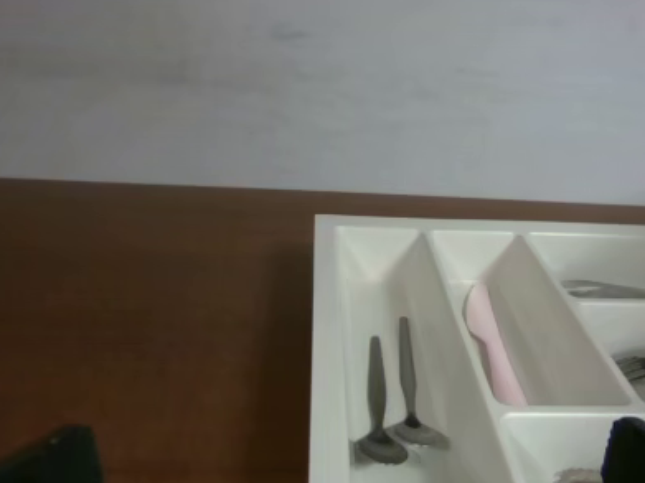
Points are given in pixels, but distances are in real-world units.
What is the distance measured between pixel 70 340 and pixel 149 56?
316 millimetres

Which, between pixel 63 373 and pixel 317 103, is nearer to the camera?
pixel 63 373

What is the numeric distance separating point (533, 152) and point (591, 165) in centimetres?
7.2

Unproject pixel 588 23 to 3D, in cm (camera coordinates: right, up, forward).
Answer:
(27.1, 22.2, 53.3)

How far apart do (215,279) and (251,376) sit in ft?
0.40

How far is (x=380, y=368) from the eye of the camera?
358 mm

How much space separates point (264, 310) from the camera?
0.41 m

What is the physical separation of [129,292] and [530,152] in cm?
44.3

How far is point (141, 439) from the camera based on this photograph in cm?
30.3

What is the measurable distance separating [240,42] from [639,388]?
468mm

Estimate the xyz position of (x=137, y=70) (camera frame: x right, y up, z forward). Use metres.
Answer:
(-0.188, 0.176, 0.567)

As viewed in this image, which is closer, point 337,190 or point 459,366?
point 459,366

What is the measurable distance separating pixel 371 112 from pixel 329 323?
328 millimetres

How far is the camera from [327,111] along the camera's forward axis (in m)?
0.58

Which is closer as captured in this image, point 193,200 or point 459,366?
point 459,366

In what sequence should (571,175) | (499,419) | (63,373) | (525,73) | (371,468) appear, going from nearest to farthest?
(499,419) → (371,468) → (63,373) → (525,73) → (571,175)

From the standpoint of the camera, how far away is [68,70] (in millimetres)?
568

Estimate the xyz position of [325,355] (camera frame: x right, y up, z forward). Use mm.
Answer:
(2, -62, 291)

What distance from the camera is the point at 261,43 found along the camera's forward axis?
0.55m

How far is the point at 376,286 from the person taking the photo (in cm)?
44.6

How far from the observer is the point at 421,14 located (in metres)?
0.54

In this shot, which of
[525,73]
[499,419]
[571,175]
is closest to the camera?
[499,419]

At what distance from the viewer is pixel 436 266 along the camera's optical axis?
1.296ft
